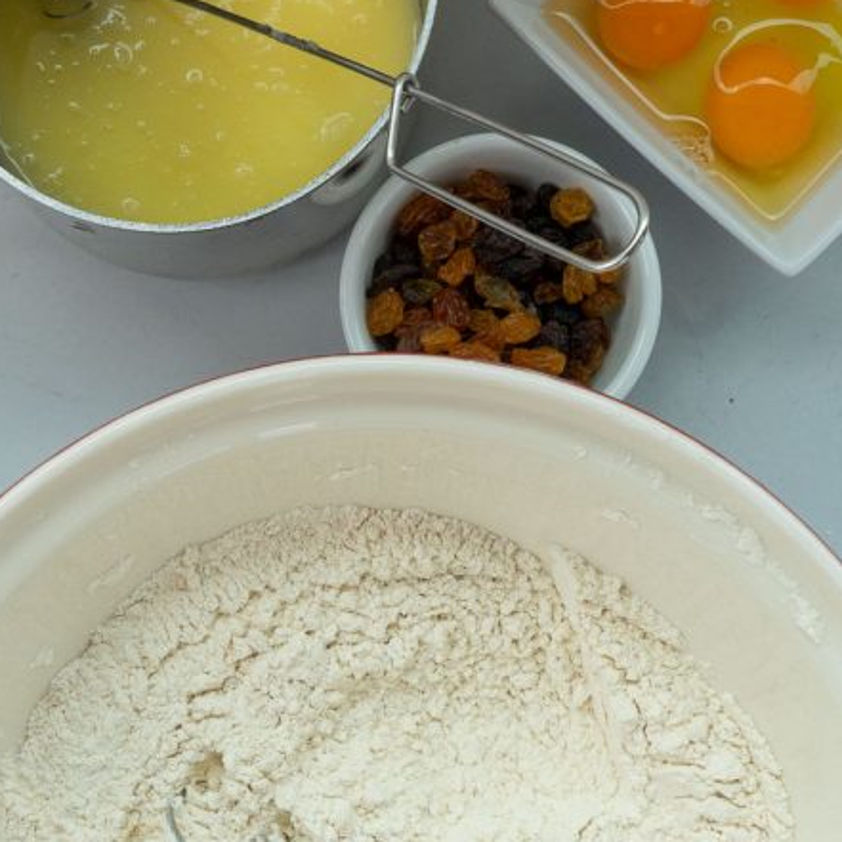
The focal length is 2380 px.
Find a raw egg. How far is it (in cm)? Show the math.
Location: (760, 105)
Opposite edges: (760, 41), (760, 167)
Apparent size = 167 − 41 = 126 px
True size ≈ 3.7 cm
Depth = focal length × true size ÷ apparent size = 2380 × 3.7 ÷ 126 = 69.9 cm
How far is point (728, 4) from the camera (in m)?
0.702
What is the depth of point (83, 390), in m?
0.721
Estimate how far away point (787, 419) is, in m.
0.722
